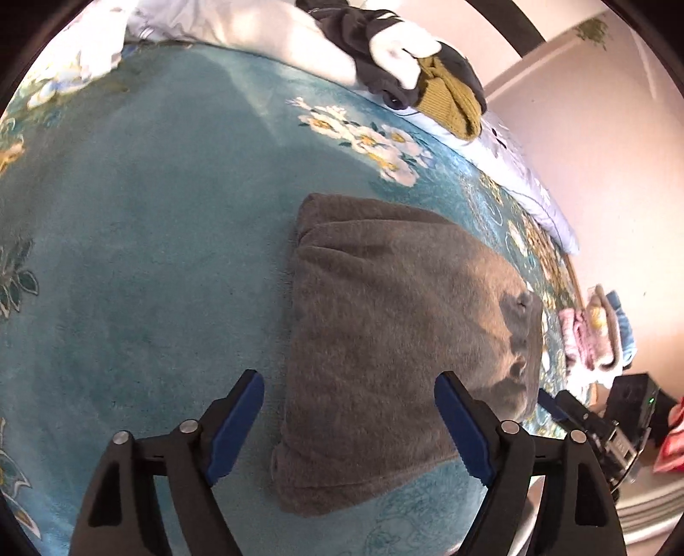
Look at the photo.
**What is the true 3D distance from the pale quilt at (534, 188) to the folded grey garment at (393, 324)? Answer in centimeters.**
Approximately 80 centimeters

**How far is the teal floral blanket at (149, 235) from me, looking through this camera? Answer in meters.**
Approximately 0.12 meters

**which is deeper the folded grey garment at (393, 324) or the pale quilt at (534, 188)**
The pale quilt

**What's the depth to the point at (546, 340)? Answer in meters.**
Approximately 0.41 meters

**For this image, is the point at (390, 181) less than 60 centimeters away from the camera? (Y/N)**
Y

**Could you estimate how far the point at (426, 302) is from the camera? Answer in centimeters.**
Approximately 16 centimeters

